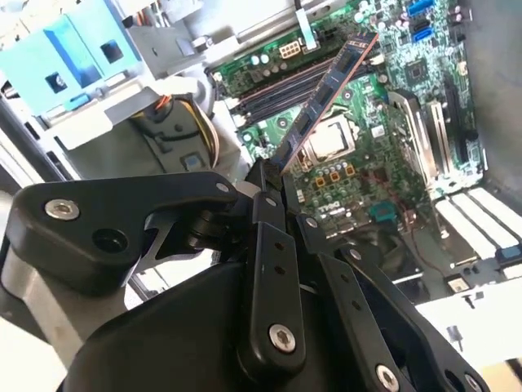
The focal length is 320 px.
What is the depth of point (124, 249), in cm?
7.0
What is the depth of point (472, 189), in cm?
38.9
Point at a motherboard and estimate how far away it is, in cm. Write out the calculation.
Pixel: (394, 147)
Endpoints: (325, 16), (424, 216)
Span in the image = √((424 - 325)² + (216 - 16)²) = 223 px
Physical span ≈ 24.1 cm
Depth = focal length × physical span / span in the image = 320 × 24.1 / 223 = 34.6 cm
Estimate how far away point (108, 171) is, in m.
0.276
